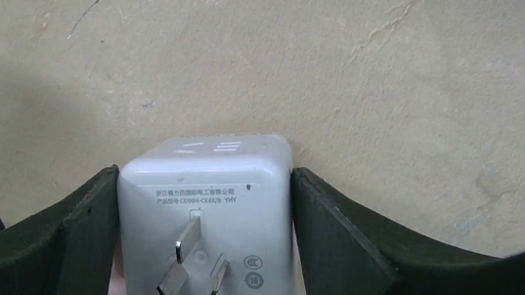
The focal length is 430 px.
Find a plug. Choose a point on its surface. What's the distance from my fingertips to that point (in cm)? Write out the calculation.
Where the fingertips would meet: pixel (207, 178), depth ~ 14.8 cm
Plug: pixel (203, 189), depth ~ 12.6 cm
Ahead = object depth - fingertip depth = 12.6 - 14.8 = -2.2 cm
Right of the fingertips ~ -0.1 cm
Down from the fingertips ~ -0.1 cm
Total distance = sqrt(ahead**2 + right**2 + down**2) = sqrt((-2.2)**2 + (-0.1)**2 + (-0.1)**2) = 2.2 cm
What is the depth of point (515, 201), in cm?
18.1
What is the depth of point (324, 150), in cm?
19.4
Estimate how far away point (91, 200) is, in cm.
11.1
